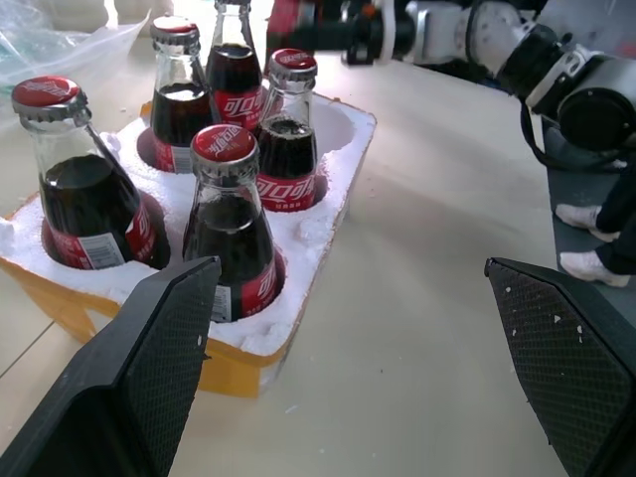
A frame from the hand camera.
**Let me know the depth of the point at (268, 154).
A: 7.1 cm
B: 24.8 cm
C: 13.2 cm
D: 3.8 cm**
B: 24.8 cm

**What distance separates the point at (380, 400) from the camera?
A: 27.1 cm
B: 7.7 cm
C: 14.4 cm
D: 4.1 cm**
A: 27.1 cm

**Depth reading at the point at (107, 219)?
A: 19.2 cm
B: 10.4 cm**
A: 19.2 cm

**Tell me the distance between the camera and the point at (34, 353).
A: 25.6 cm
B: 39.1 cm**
A: 25.6 cm

